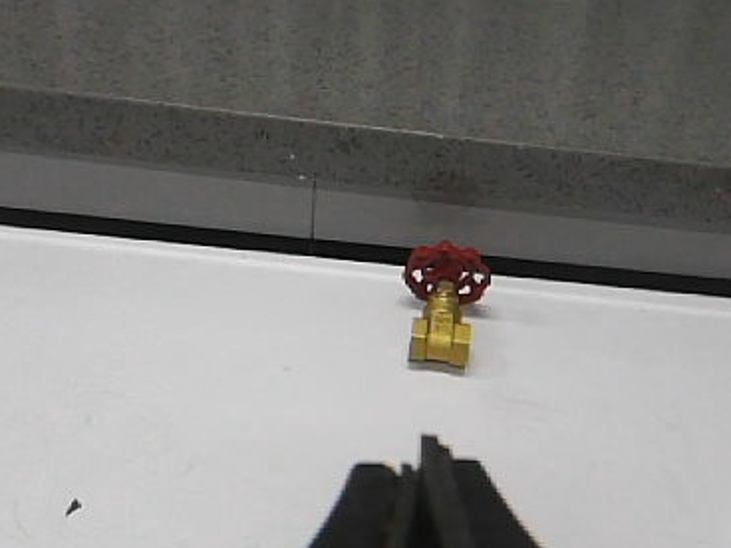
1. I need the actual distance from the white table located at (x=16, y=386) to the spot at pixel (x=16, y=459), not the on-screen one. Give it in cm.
5.5 cm.
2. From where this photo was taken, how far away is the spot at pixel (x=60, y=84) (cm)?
60.3 cm.
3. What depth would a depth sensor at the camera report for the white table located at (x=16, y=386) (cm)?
52.0 cm.
